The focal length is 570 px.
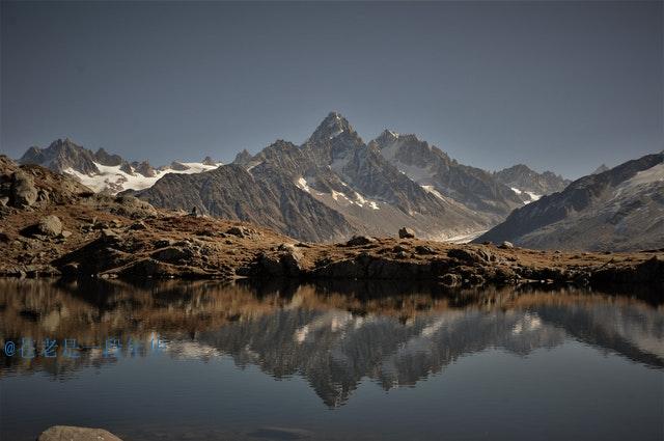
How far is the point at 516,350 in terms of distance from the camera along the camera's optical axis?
62.9 meters

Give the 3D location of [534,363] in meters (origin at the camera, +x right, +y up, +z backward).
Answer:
(20.14, -14.22, -56.25)

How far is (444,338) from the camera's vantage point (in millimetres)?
67938

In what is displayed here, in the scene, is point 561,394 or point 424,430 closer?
point 424,430

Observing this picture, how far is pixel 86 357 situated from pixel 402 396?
97.1 ft

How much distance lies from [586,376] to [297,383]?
1030 inches

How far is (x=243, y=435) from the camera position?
33.3 meters

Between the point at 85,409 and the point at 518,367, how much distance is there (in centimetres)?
3818

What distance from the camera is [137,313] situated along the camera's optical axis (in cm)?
7850

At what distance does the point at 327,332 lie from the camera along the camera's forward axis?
233 ft

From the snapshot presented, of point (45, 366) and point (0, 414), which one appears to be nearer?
point (0, 414)

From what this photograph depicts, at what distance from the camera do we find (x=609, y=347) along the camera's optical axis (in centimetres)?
6475

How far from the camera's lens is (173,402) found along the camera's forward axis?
40375mm

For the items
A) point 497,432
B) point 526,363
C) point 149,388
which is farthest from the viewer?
point 526,363

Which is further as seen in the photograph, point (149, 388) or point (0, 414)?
point (149, 388)

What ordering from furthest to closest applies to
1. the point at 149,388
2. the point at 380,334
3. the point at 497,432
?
the point at 380,334, the point at 149,388, the point at 497,432

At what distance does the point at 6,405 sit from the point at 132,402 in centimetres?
802

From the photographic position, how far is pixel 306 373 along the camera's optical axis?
50469 millimetres

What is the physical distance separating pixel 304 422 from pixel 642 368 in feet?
118

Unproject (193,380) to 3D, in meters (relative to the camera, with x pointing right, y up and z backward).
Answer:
(-11.43, -13.19, -46.75)

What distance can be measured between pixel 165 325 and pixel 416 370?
34050 mm

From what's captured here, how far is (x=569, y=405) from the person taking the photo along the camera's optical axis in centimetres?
4150

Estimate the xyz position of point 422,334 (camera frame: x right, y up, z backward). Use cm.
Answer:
(1119, -1407, -6981)
